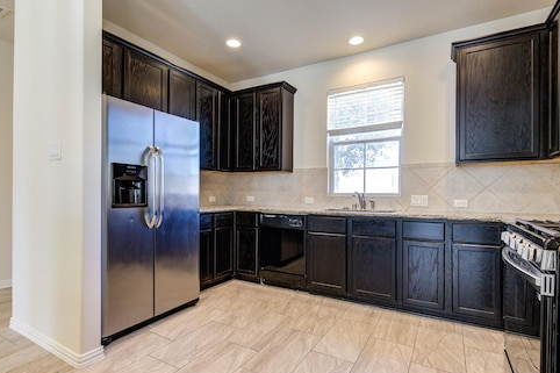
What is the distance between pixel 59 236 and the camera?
6.73 ft

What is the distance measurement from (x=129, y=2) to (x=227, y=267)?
292 centimetres

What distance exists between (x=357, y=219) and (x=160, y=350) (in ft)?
6.64

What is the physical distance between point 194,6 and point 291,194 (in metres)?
2.41

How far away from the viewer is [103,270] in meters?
2.08

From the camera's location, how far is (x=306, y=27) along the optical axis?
312cm

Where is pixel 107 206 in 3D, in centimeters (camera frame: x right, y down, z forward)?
(-123, 14, 210)

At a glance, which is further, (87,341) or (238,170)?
(238,170)

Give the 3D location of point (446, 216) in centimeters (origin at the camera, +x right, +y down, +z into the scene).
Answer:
(146, 27, 258)

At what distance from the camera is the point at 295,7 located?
281cm

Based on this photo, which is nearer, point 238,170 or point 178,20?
point 178,20

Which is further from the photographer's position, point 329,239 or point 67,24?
point 329,239

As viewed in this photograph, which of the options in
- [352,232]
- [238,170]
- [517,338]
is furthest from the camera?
[238,170]

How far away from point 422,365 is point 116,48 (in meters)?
3.58

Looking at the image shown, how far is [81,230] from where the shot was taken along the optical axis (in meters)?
1.92

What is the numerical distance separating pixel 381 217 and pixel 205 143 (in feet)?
7.52

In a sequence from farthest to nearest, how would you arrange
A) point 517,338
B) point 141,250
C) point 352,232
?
point 352,232
point 141,250
point 517,338

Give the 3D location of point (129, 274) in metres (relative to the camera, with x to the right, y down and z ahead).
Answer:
(-1.15, 0.68, 2.25)

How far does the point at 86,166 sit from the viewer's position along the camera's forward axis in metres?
1.93

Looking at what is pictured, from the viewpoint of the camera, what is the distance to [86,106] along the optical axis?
193 cm

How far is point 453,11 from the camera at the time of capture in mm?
2819

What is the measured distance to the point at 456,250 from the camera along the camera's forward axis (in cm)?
254

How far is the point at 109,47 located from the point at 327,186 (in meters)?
2.74
